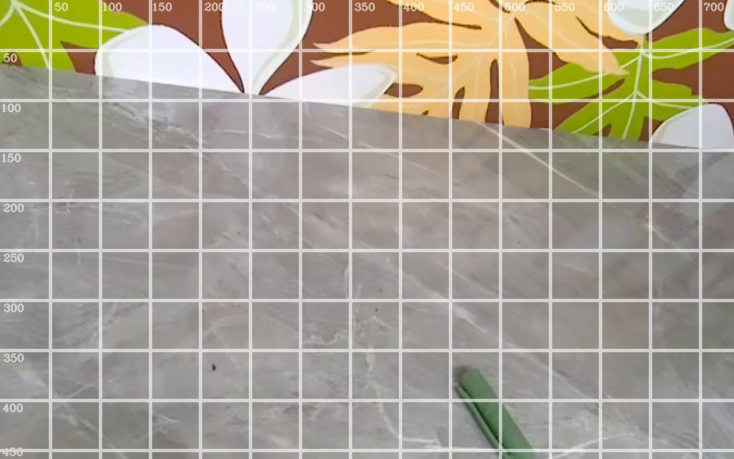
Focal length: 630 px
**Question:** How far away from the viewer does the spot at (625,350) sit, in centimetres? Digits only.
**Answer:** 42.5

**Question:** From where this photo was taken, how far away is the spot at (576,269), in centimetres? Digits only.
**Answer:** 47.2

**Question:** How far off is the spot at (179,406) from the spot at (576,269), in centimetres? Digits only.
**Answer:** 30.2

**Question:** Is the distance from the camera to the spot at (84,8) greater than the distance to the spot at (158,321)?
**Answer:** Yes.

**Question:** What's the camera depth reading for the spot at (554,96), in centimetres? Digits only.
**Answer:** 58.5

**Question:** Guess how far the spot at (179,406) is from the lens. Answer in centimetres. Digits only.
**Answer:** 31.2

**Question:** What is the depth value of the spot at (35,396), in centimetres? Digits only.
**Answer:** 29.7

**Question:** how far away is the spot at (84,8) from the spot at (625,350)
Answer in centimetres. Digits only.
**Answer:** 42.9

